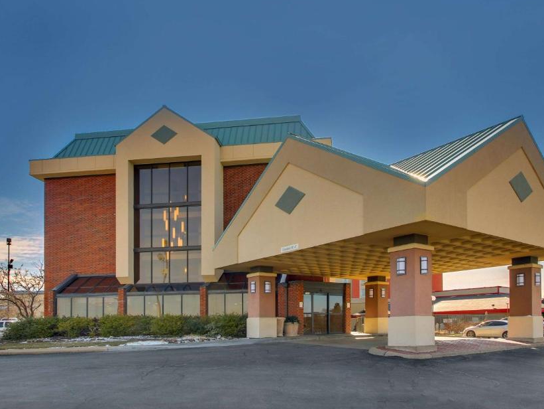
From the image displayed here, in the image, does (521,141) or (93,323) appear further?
(93,323)

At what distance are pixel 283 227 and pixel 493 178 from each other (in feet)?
27.0

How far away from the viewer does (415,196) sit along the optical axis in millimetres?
15626

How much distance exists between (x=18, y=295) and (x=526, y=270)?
1590 inches

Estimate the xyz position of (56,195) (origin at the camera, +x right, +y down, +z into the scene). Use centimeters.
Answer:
(-1459, -61, 3677)

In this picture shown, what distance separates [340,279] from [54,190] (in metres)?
21.3

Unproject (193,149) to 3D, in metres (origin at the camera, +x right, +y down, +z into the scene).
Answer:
(-4.90, -3.40, 33.71)

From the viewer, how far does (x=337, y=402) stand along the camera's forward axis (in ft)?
33.8

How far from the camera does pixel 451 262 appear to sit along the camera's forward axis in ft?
92.1

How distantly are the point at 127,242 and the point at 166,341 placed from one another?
9.88 metres

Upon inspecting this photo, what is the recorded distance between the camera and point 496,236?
18.4 meters

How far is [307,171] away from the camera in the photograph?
20.9 metres

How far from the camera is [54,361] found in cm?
1871

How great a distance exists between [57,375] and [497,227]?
568 inches

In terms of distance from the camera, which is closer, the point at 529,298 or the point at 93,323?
the point at 529,298

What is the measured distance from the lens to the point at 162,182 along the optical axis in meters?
35.3

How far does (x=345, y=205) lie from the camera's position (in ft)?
60.8

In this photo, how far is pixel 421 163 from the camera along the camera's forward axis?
1966 cm

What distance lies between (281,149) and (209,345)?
29.4ft

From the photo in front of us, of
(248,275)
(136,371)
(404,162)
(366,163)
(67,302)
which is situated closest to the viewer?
(136,371)

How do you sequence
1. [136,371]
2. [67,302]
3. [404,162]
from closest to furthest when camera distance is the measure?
1. [136,371]
2. [404,162]
3. [67,302]

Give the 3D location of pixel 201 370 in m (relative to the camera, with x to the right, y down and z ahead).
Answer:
(-1.92, 4.52, 14.85)
